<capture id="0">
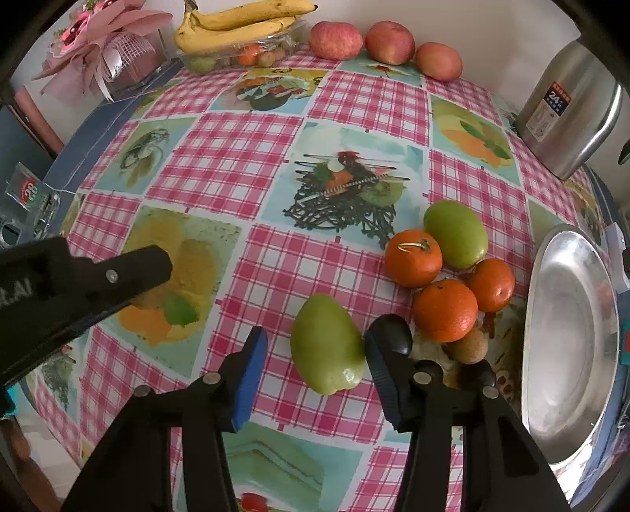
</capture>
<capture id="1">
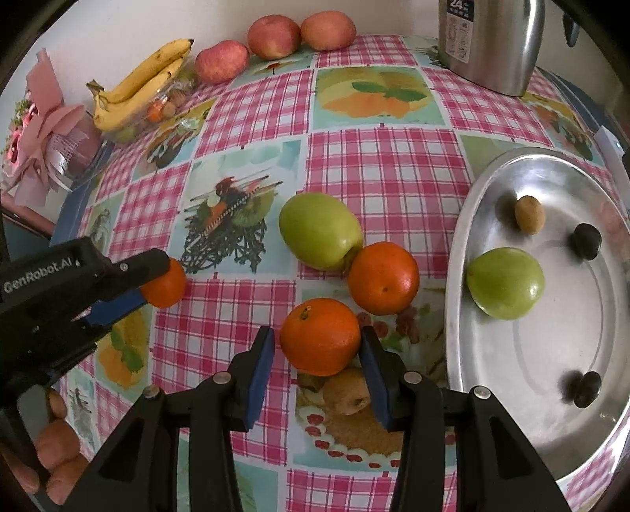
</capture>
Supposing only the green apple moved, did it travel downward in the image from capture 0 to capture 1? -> No.
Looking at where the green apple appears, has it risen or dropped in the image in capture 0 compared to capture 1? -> Dropped.
